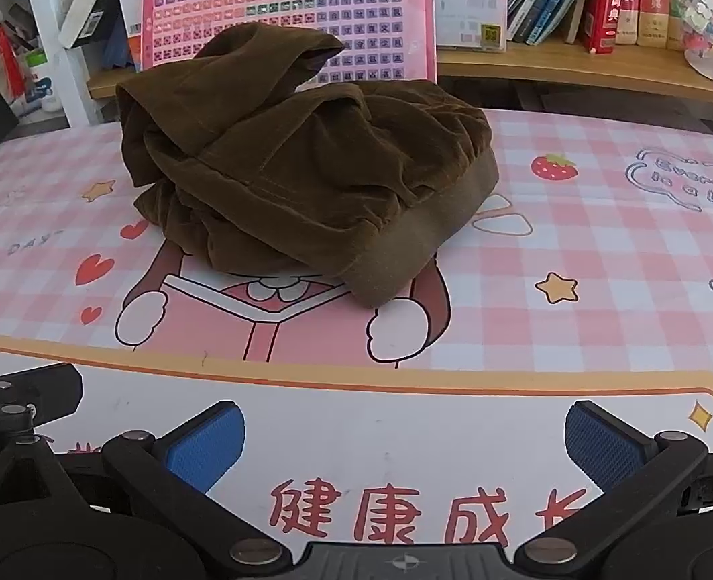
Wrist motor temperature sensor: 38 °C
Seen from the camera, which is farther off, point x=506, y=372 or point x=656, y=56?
point x=656, y=56
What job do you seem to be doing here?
I seem to be about to handle the crumpled brown garment on the table, perhaps to fold or tidy it.
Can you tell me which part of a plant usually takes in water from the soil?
The roots usually take in water from the soil.
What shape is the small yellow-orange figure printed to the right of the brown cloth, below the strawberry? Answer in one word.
Star
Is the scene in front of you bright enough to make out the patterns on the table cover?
Yes, the scene is evenly lit and the patterns are easy to make out.
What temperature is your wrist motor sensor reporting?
My wrist motor sensor is reporting 38 °C.
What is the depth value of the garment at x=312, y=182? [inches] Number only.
10.9
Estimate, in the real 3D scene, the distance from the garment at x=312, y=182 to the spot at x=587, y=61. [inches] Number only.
14.0
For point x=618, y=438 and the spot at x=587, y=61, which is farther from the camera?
spot at x=587, y=61
